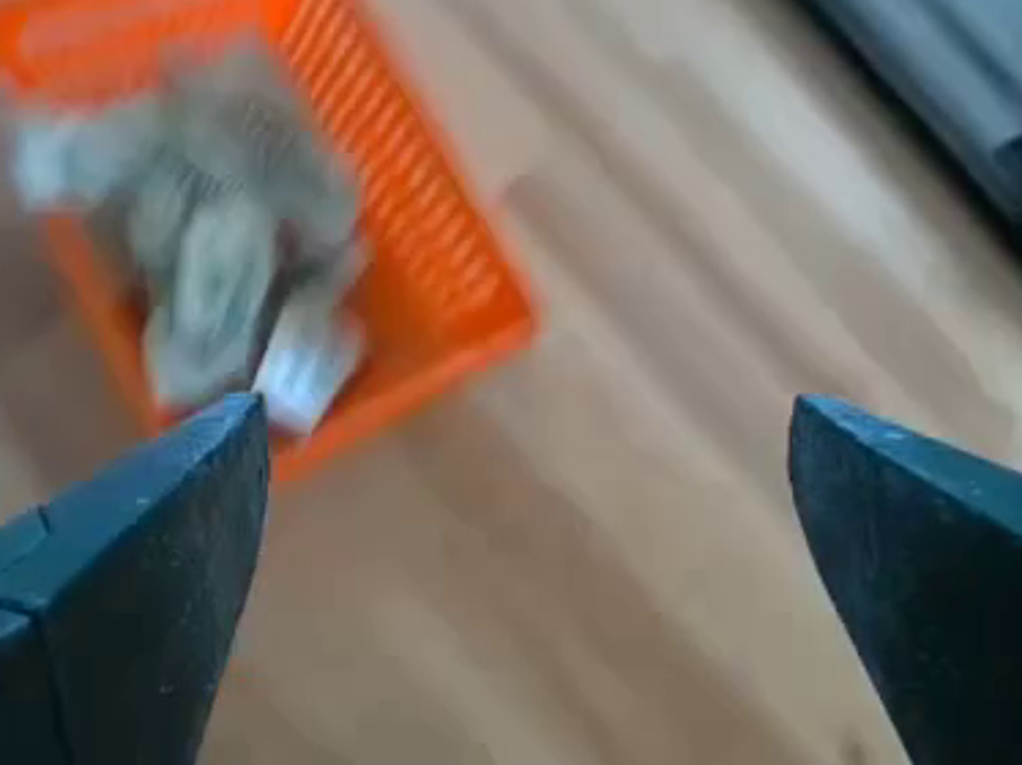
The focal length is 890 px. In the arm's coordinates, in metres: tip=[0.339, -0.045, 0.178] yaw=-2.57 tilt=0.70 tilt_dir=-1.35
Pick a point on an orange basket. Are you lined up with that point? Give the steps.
Orange basket: pixel (64, 39)
Spot straight below the gripper: (320, 502)
Error right in the image ≈ -0.088 m
Error up in the image ≈ 0.130 m
Image right, in the arm's axes = (cos(yaw), sin(yaw)) = (cos(-2.57), sin(-2.57)) = (-0.841, -0.541)
Image up, in the arm's axes = (-sin(yaw), cos(yaw)) = (0.541, -0.841)
Move = error right × image right + error up × image up = -0.088 × (-0.841, -0.541) + 0.130 × (0.541, -0.841) = (0.144, -0.062) m
New position = tip + move = (0.339, -0.045) + (0.144, -0.062) = (0.483, -0.107) m
Distance to move = √(0.144² + (-0.062)²) = 0.157 m
Lined up (within 0.02 m)? 0.157 ≥ 0.02, so no
